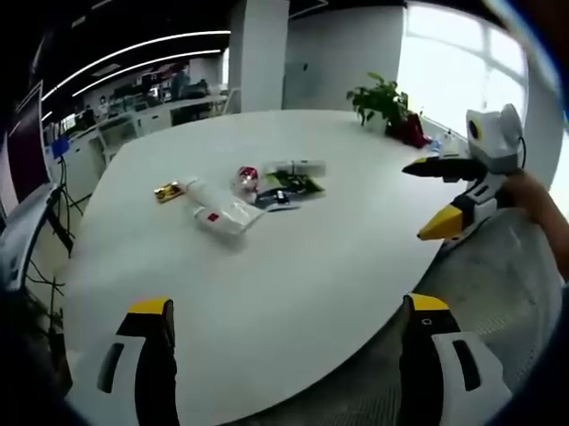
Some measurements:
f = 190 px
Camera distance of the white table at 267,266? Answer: Roughly 244 millimeters.
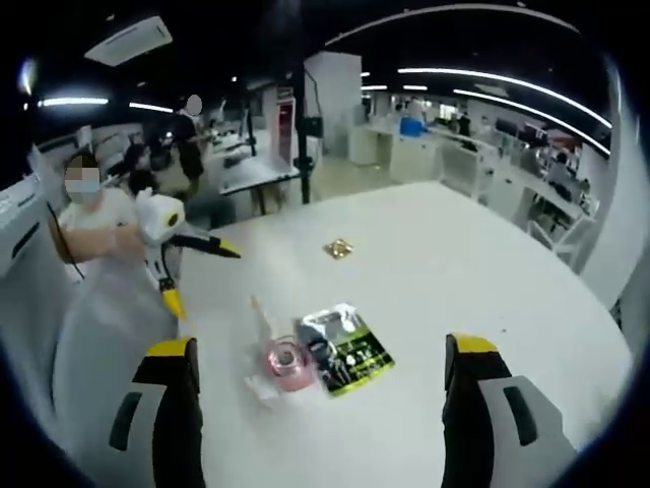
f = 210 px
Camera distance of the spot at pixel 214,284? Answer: Roughly 460 millimeters.
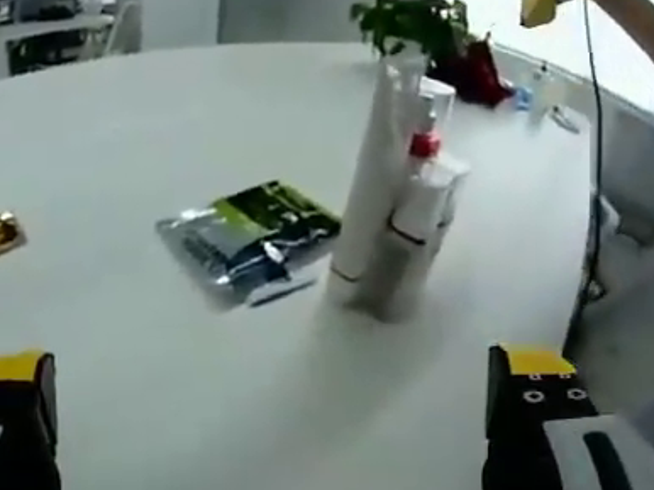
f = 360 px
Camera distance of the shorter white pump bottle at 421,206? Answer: Roughly 218 millimeters.
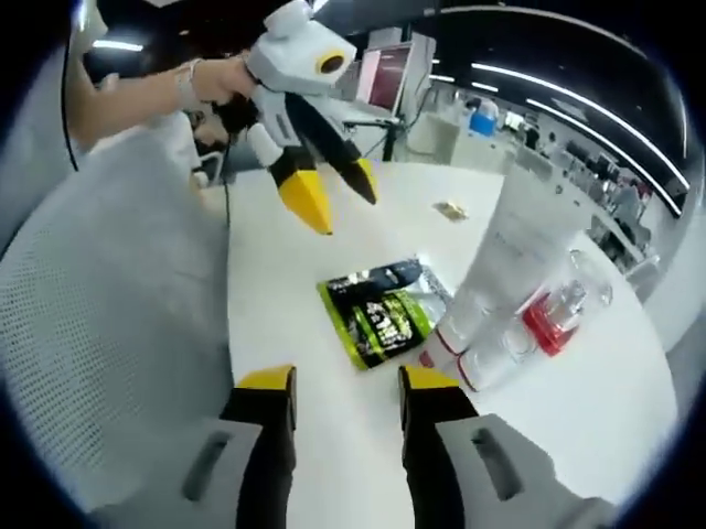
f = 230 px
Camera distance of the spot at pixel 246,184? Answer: Roughly 455 millimeters.
